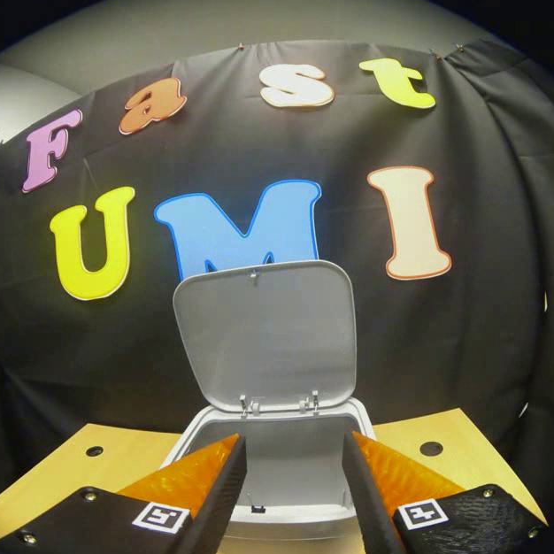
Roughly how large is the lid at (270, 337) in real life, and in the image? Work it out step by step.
Actual size ≈ 18.3 cm
Opposite edges: (184, 346), (354, 330)
Apparent size = sqrt((354 - 184)^2 + (346 - 330)^2) = 171 px
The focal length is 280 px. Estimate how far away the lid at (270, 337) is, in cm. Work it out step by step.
Distance from the camera = focal length * actual size / apparent size = 280 * 18.3 / 171 = 30.0 cm
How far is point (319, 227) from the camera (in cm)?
54.1
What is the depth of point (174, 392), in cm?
60.9
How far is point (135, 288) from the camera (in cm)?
55.1
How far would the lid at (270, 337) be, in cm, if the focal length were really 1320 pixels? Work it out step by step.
Distance from the camera = focal length * actual size / apparent size = 1320 * 18.3 / 171 = 141.3 cm
